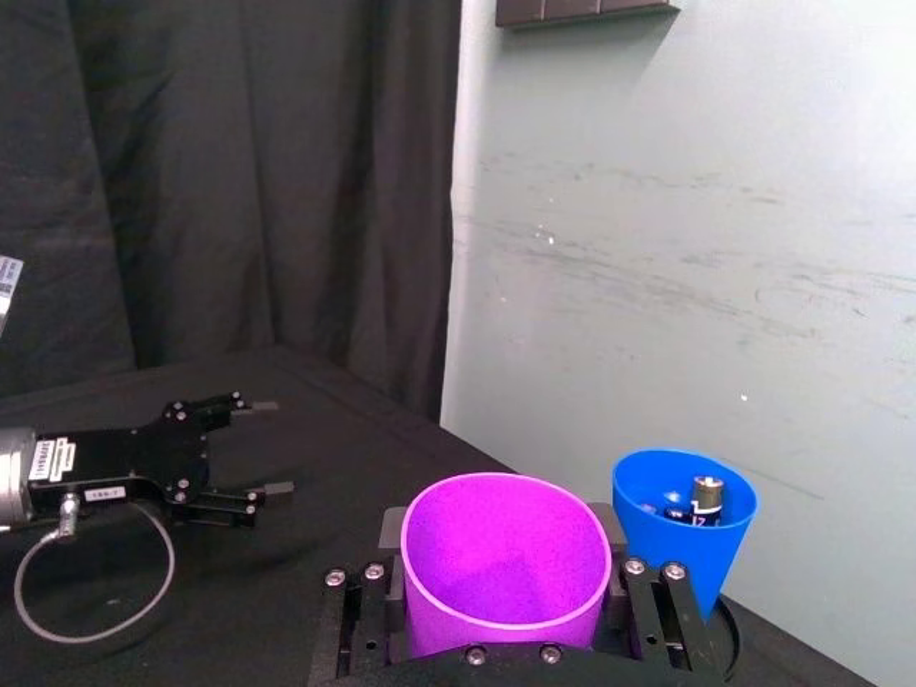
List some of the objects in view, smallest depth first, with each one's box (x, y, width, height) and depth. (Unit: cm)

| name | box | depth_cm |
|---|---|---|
| battery | [691, 475, 33, 52] | 26.8 |
| battery | [663, 507, 28, 17] | 28.0 |
| blue cup | [613, 449, 144, 171] | 29.0 |

